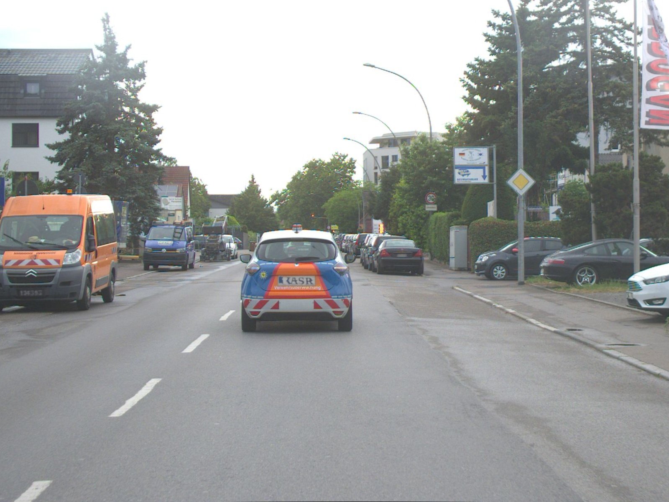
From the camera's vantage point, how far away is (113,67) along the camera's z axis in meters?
73.4

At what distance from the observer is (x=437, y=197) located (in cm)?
7236

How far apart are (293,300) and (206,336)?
54.4 inches

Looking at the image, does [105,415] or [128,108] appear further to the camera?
[128,108]

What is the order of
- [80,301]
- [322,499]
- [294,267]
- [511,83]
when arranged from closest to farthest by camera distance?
[322,499], [294,267], [80,301], [511,83]

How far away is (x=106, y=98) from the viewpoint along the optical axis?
2875 inches

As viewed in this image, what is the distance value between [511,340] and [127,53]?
56.5 meters

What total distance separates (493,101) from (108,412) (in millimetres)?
48585

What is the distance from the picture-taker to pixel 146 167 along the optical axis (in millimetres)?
72729

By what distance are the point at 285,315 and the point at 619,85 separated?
3350 cm

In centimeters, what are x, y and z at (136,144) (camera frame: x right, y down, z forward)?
(-1013, -544, 7359)

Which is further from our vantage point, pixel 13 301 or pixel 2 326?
pixel 13 301

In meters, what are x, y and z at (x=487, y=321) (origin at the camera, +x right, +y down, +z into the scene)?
(2.61, 1.20, 24.48)

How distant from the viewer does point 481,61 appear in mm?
60833

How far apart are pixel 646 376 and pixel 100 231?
55.6 ft

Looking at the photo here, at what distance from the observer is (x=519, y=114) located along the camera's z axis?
196ft

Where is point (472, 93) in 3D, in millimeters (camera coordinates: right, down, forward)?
(6282, -7079, 64964)

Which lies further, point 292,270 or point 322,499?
point 292,270

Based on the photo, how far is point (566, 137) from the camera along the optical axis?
53.4 meters

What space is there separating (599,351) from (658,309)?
22.9 feet

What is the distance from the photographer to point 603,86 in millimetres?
52871

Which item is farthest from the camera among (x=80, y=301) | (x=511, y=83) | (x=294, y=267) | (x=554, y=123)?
(x=511, y=83)

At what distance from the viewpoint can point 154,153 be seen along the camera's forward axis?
7369cm
